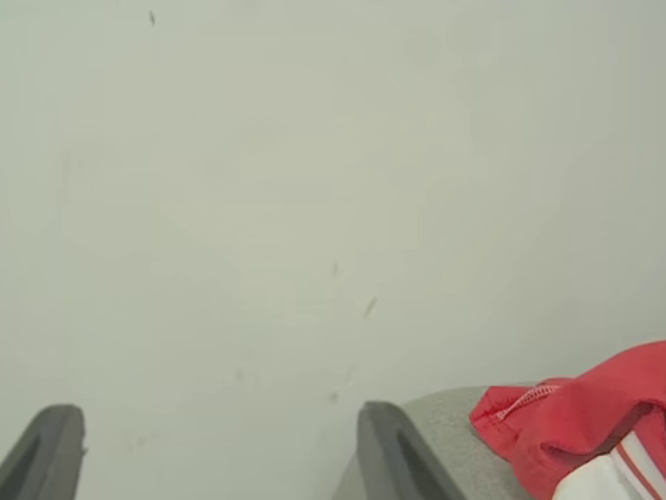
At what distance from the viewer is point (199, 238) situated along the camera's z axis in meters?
0.622

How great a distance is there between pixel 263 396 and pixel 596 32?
410 mm

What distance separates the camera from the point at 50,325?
0.629 metres

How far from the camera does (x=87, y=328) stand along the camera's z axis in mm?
632

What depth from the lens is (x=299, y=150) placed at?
0.611 m

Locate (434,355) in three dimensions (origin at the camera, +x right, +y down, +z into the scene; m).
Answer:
(0.095, 0.099, 0.662)

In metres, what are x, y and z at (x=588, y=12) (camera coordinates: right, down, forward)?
(0.193, -0.177, 0.604)

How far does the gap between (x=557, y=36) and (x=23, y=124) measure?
43.7 cm

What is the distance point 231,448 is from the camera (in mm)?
670

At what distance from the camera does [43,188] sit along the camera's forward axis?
602 millimetres

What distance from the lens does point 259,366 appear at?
0.652 meters

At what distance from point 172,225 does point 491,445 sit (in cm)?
33.8

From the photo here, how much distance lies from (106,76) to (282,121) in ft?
0.489

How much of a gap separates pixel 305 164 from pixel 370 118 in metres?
0.064

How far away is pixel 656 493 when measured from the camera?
1.029 ft

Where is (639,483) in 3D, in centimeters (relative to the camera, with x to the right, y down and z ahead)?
(14.4, 10.9, 32.5)

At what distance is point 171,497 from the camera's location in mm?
678

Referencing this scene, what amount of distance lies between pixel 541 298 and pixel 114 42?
42.7 cm
